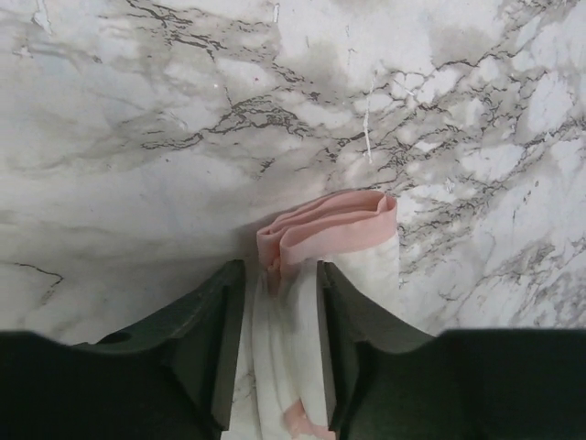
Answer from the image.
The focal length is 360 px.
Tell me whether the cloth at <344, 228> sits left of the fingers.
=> no
